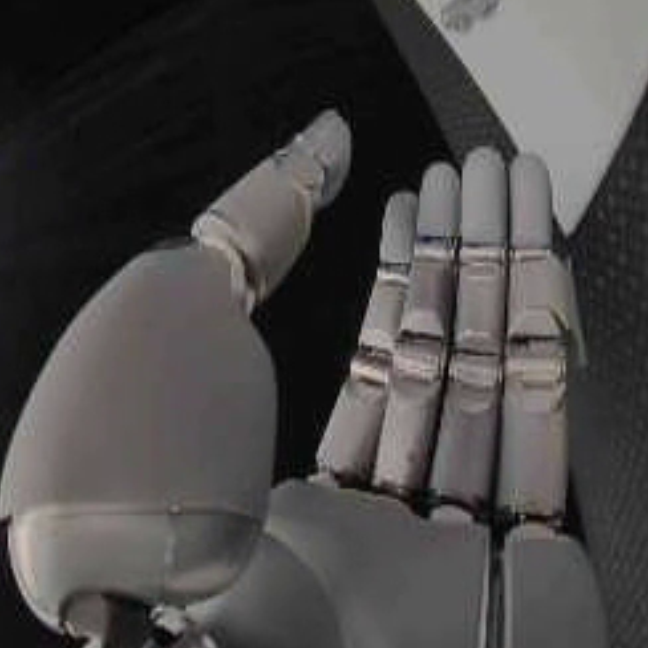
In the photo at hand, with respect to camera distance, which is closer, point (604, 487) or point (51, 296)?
point (604, 487)

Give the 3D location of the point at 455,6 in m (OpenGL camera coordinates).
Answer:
(0.099, 0.181, -0.216)

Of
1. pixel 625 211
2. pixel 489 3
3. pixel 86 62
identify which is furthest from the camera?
pixel 86 62

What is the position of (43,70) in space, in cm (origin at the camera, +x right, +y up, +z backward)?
(-90.4, 64.1, -84.3)

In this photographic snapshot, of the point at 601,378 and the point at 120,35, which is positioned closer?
the point at 601,378

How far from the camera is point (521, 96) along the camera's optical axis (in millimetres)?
208

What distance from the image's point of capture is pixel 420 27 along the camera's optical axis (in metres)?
0.341

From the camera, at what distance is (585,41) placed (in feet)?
0.442

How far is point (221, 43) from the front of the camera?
33.43 inches

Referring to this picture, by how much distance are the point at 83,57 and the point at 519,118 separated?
4.126ft

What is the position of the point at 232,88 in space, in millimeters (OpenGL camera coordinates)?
(-226, 468, -817)

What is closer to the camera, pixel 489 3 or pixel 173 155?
pixel 489 3

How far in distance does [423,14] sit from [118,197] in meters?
0.756

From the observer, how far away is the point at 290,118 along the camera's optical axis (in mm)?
766

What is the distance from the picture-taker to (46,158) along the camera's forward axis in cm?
82.3

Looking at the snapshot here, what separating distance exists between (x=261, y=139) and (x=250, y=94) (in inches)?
5.15

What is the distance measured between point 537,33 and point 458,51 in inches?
4.73

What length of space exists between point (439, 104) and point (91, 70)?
107.2 cm

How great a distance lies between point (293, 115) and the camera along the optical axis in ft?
2.514

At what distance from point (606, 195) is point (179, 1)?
1.188 m

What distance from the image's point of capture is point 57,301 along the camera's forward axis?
2.357 feet

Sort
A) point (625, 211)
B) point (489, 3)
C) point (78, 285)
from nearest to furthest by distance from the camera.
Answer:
1. point (625, 211)
2. point (489, 3)
3. point (78, 285)

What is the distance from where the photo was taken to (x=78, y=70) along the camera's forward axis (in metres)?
0.879
